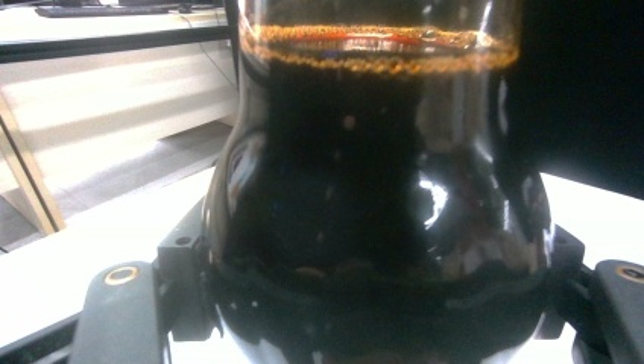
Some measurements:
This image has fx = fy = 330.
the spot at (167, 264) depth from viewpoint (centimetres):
7.2
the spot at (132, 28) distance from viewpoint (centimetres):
101.5
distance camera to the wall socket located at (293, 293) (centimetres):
No wall socket visible
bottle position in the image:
(372, 188)
